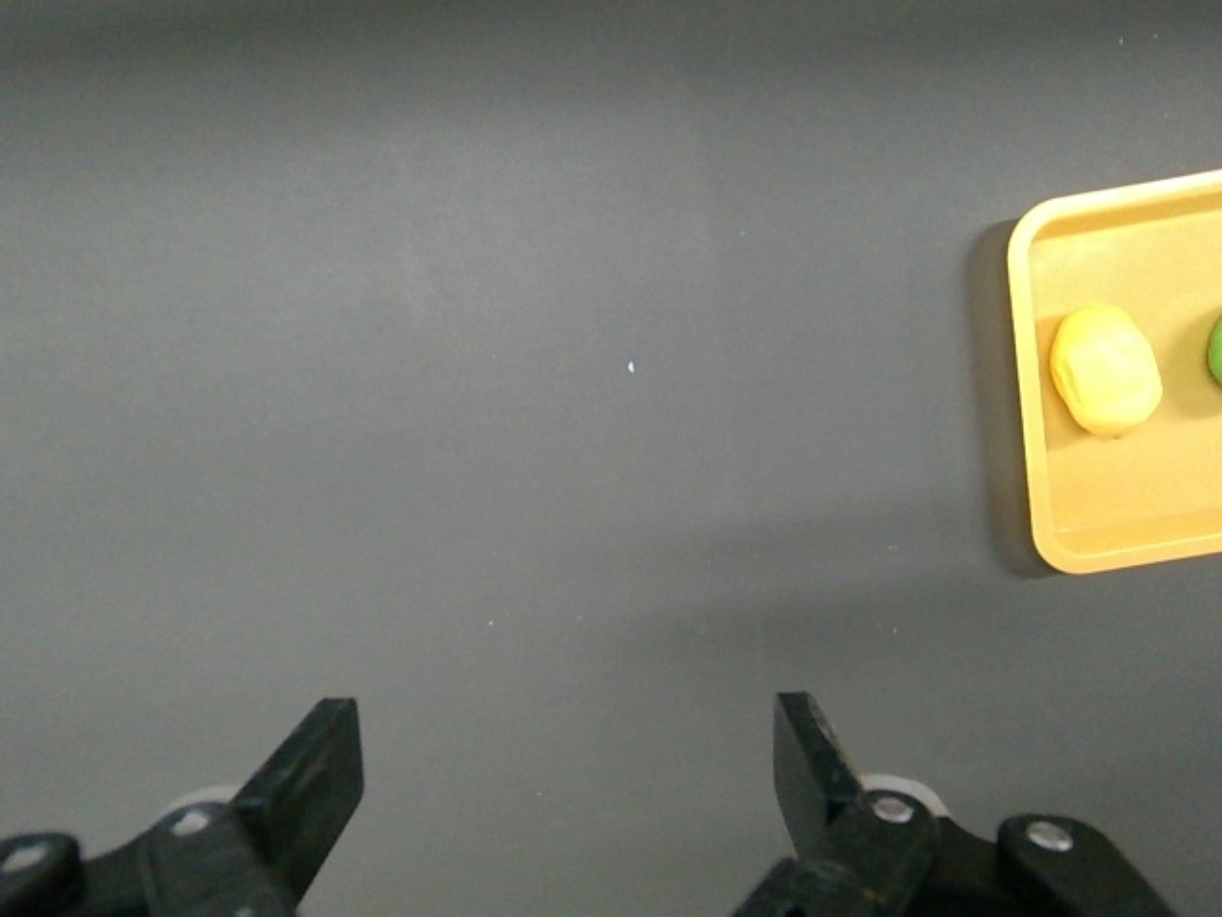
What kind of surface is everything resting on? A plain, flat grey surface
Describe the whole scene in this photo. A mostly bare grey surface is seen from above, with two black gripper fingers reaching in from the bottom edge. At the right, a yellow-orange tray is partly cut off by the frame. It holds a rounded yellow object, and part of a green one shows at the photo's edge.
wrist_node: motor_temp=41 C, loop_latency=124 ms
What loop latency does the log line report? The log line reports a loop latency of 124 ms.
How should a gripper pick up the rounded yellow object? Close the fingers gently around its sides and lift it straight up so it clears the rim around it.
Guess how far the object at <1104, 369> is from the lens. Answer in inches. From the viewpoint of this photo, the object at <1104, 369> is 18.6 inches away.
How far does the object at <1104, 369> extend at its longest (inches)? Along its longest axis, the object at <1104, 369> measures 3.3 inches.
